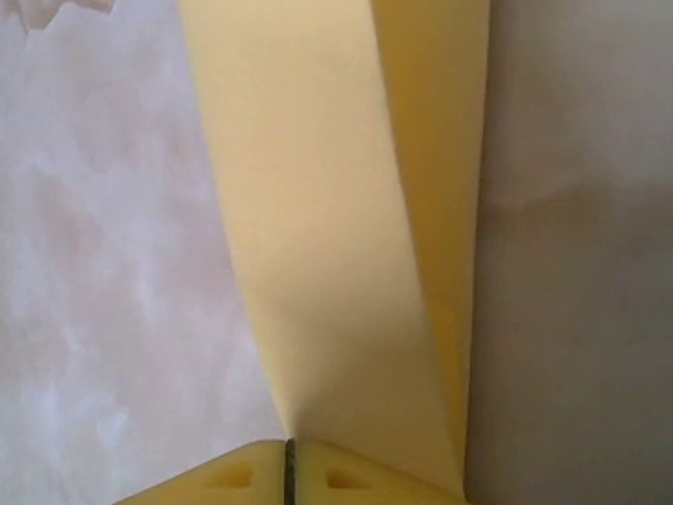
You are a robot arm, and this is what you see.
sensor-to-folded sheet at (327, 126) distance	7 centimetres
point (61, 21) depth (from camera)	13 centimetres
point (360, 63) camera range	6 centimetres
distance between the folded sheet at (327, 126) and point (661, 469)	4 centimetres
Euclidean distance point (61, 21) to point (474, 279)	10 centimetres
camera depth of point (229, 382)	11 centimetres
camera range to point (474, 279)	8 centimetres
